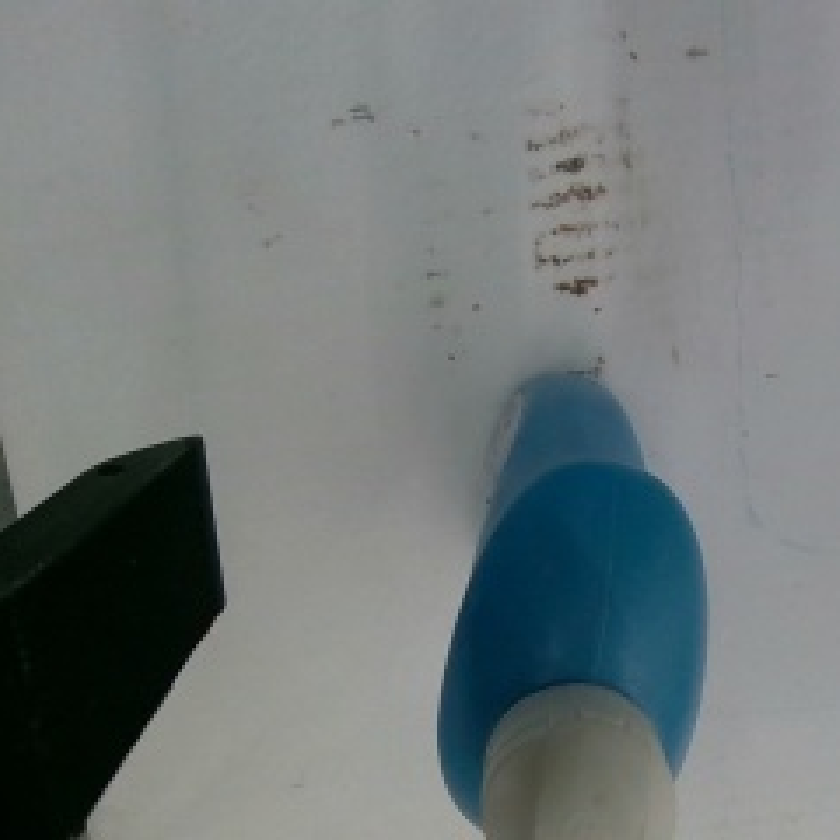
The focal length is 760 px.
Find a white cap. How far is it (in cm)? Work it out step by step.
Location: (579, 782)
Endpoints: (488, 761), (663, 761)
Size in the image = 663 - 488 = 175 px
Physical size ≈ 3.0 cm
Depth = focal length · physical size / size in the image = 760 · 3.0 / 175 = 13.0 cm
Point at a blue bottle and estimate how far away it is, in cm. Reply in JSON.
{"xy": [572, 677], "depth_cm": 13.6}
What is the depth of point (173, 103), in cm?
27.9
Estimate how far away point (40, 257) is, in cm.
28.9
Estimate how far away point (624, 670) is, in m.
0.138
